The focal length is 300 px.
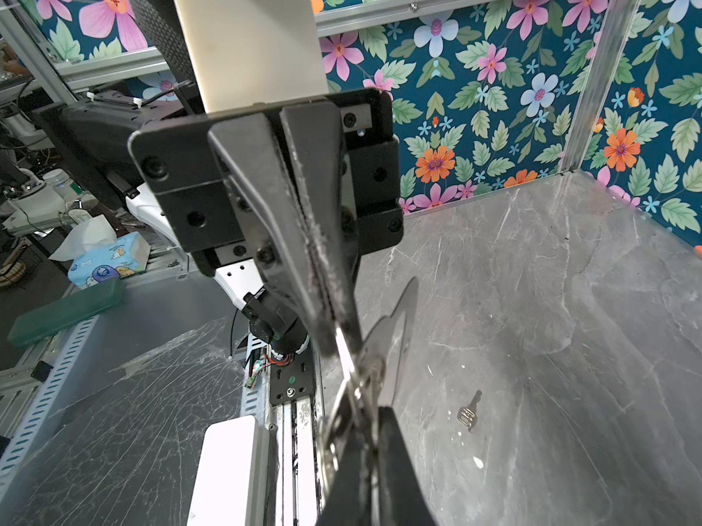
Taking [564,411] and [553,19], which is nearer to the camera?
[564,411]

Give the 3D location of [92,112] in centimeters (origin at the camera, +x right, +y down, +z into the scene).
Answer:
(-24.1, -13.3, 29.5)

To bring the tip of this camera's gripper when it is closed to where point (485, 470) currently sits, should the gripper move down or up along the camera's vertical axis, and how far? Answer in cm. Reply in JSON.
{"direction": "down", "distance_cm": 19.5}

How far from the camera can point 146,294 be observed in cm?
70.1

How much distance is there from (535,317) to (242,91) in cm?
52.4

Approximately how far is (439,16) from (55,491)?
3.060ft

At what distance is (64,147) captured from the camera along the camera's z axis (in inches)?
12.40

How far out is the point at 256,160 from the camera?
0.301 feet

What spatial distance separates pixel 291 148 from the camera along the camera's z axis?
0.094 meters

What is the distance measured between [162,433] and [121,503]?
80 mm

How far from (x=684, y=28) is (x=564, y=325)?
1.744 ft

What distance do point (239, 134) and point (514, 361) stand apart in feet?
1.584

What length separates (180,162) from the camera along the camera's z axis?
0.109 metres

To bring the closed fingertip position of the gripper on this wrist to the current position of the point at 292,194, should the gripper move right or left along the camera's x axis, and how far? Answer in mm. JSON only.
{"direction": "left", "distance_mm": 23}

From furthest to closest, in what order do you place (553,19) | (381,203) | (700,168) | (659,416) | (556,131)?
(556,131) > (553,19) > (700,168) > (659,416) > (381,203)

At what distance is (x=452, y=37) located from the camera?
55.1 cm

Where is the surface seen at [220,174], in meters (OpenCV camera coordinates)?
(-0.049, -0.032, 0.115)

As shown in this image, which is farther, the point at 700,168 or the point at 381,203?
the point at 700,168

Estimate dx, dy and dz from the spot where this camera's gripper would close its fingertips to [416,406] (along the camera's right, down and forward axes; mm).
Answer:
(91, 148, 335)

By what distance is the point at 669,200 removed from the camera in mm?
543

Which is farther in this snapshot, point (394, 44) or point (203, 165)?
point (394, 44)

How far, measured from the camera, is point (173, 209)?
0.121 meters

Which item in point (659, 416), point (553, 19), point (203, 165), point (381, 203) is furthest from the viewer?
point (553, 19)

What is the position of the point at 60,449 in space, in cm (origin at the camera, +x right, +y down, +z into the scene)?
(-44.2, 26.6, 50.1)

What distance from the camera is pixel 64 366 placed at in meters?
0.611

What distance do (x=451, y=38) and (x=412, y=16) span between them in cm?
10.6

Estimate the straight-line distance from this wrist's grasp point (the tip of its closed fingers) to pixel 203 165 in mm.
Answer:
102
